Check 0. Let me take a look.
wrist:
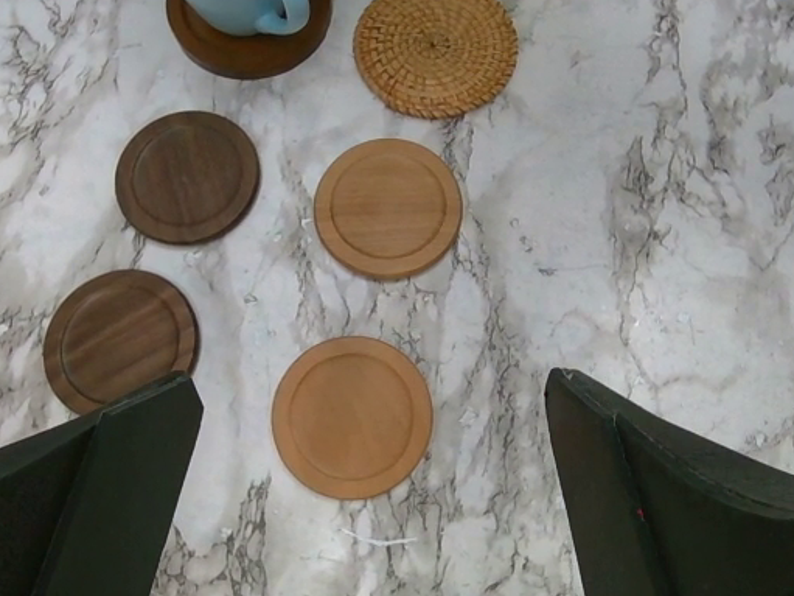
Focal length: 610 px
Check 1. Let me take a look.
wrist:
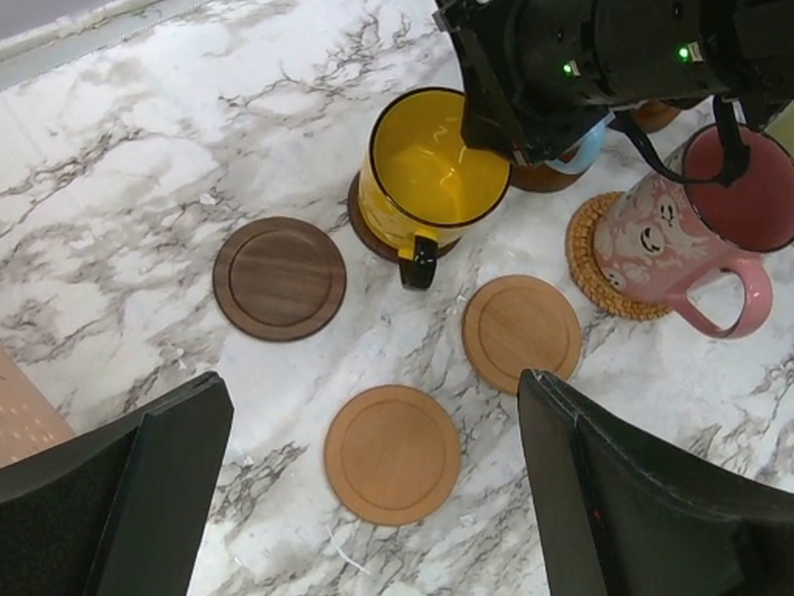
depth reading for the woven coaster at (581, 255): 468 millimetres
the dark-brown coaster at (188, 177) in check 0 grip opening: 90 millimetres
